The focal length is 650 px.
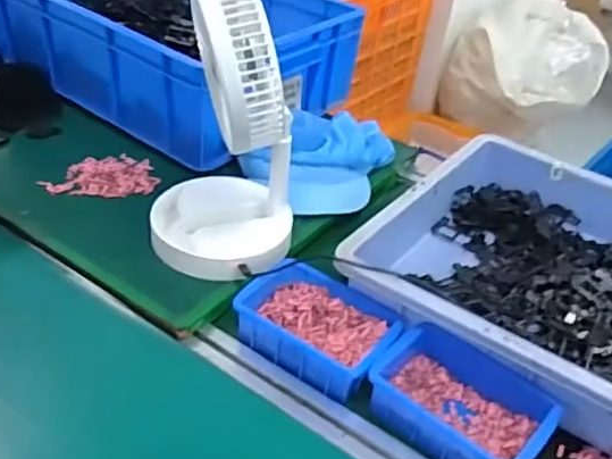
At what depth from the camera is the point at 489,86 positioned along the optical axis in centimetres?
161.4

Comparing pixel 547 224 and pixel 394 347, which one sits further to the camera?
pixel 547 224

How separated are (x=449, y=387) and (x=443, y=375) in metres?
0.013

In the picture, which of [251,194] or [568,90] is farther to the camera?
[568,90]

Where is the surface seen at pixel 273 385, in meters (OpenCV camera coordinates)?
(-0.032, 0.149, 0.614)

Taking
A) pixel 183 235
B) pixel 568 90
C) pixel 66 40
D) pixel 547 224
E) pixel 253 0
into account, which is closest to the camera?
pixel 253 0

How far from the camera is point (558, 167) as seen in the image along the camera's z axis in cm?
82.7

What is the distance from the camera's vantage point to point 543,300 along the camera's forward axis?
0.701 meters

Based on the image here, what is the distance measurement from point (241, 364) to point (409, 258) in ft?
0.807

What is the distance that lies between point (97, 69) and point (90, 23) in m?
0.059

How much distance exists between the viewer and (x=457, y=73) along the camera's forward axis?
5.555 feet

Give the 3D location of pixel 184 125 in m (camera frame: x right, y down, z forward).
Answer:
(-0.151, -0.128, 0.809)

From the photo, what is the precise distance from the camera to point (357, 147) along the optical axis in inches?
32.14

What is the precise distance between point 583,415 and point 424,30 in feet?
3.975

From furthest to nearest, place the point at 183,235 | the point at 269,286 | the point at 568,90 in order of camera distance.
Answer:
the point at 568,90, the point at 183,235, the point at 269,286

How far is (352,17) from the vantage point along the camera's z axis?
92.4cm

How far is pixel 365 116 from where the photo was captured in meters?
1.611

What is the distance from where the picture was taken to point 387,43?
1.513m

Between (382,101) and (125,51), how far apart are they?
941 mm

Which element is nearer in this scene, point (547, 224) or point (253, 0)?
point (253, 0)

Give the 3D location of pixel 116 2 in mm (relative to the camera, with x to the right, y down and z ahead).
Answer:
(-299, -355, 1032)

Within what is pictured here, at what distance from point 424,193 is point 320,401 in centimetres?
28.0

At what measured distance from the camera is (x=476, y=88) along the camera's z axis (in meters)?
1.672
